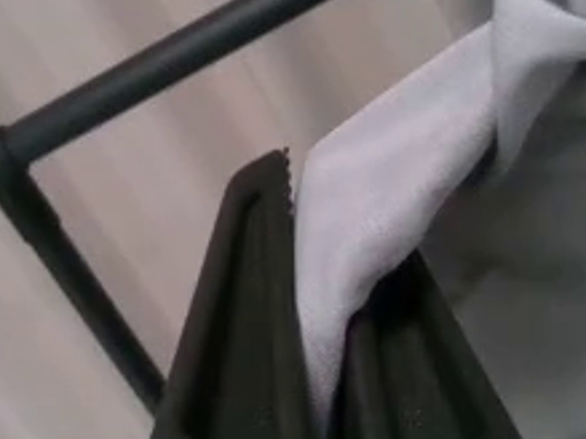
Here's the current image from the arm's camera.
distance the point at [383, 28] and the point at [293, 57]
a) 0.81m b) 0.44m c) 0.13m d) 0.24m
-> c) 0.13m
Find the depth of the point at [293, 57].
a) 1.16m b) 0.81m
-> a) 1.16m
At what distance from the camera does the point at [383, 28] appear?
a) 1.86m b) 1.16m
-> b) 1.16m
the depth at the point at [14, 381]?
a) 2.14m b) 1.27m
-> b) 1.27m
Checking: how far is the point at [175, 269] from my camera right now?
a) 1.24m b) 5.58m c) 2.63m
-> a) 1.24m
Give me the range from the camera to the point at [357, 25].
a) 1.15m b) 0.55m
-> a) 1.15m
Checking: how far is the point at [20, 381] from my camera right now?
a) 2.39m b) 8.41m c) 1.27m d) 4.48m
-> c) 1.27m
